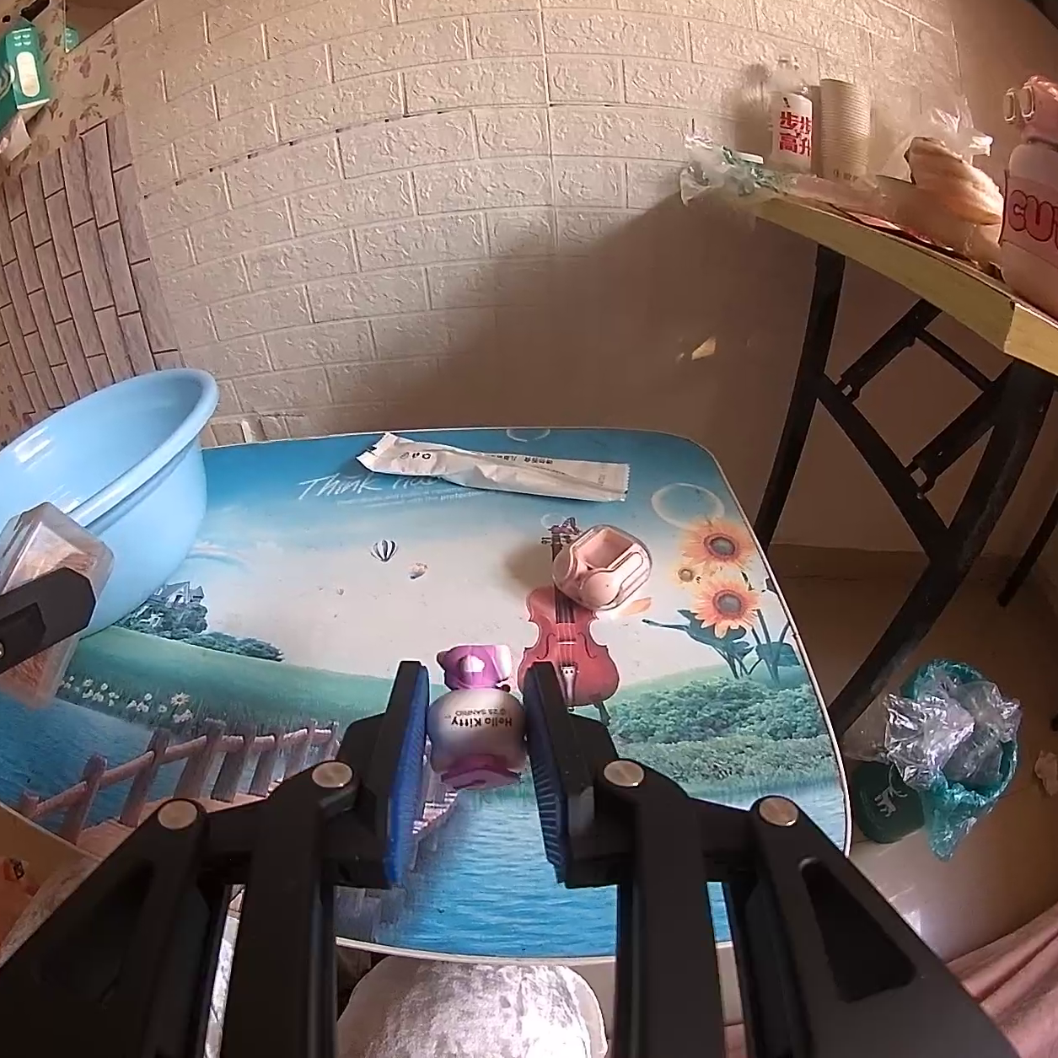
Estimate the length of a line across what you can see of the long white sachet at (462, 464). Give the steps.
Physical size ≈ 18.5 cm
Edge pixels: (364, 452), (628, 486)
Apparent size = √((628 - 364)² + (486 - 452)²) = 266 px
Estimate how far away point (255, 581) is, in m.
0.290
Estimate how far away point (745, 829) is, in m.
0.063
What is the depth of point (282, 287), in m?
0.723
